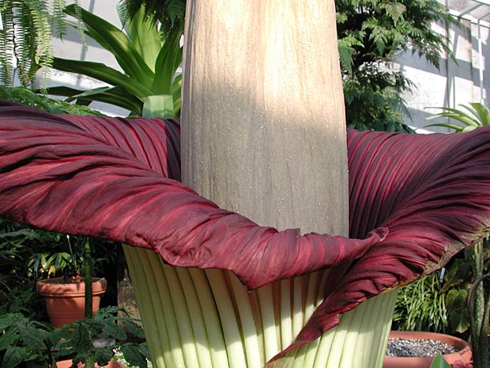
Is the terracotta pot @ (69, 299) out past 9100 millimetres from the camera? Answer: Nope.
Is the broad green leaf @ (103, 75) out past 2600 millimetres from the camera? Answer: Yep.
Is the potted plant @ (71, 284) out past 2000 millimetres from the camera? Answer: Yep.
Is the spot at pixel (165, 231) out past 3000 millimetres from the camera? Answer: Nope.
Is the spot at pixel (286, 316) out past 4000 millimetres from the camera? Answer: Nope.
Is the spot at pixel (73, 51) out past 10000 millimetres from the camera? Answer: Nope.
